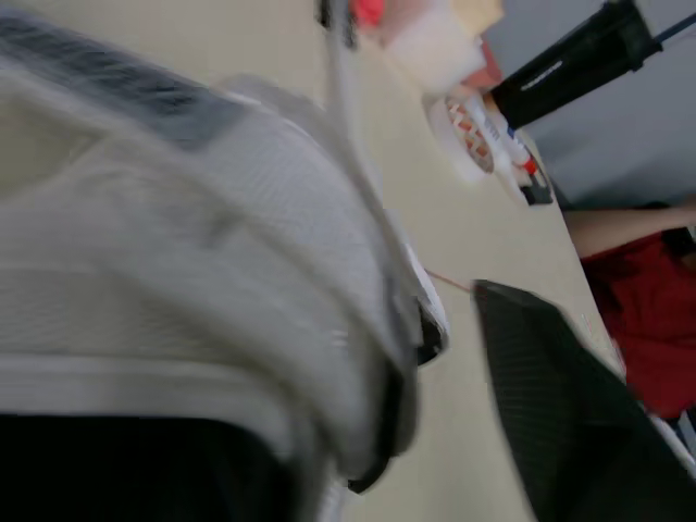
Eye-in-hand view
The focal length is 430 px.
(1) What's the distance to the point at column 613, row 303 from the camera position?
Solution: 0.876 metres
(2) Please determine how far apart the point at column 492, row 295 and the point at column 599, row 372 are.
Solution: 0.024 metres
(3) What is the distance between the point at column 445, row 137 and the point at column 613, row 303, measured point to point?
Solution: 0.707 metres
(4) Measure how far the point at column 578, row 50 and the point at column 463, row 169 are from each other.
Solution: 0.228 metres
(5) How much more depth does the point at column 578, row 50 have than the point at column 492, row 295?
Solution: 0.383 metres
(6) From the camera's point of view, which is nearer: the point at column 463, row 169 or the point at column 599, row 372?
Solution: the point at column 599, row 372
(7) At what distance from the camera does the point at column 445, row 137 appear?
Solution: 0.376 metres
